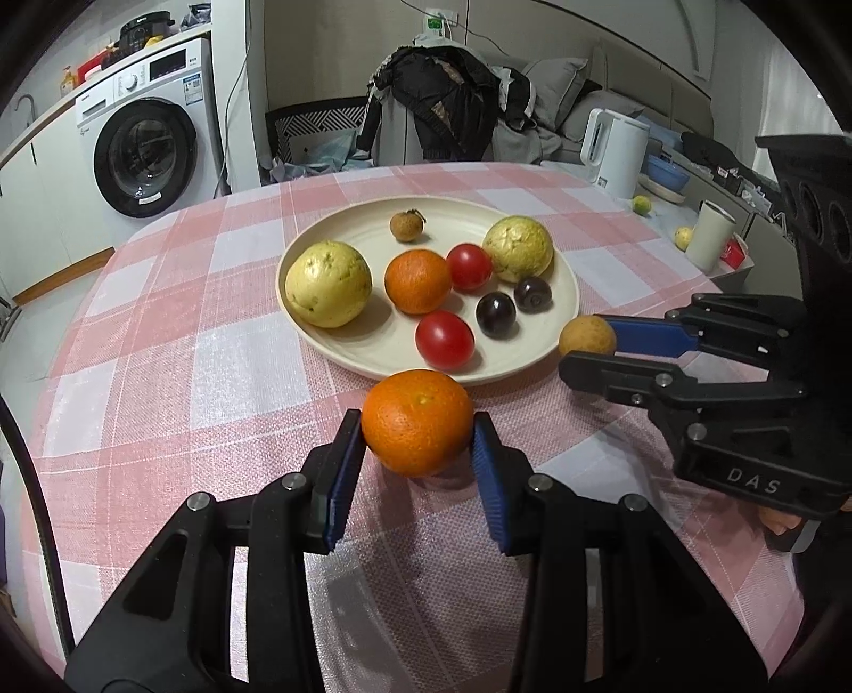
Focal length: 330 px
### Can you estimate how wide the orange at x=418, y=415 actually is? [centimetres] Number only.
3.9

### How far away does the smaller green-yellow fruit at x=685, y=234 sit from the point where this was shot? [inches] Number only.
20.4

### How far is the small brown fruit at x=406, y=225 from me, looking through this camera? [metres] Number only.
0.243

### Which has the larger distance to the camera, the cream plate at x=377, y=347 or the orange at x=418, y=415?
cream plate

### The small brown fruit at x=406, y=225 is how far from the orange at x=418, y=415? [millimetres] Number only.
177

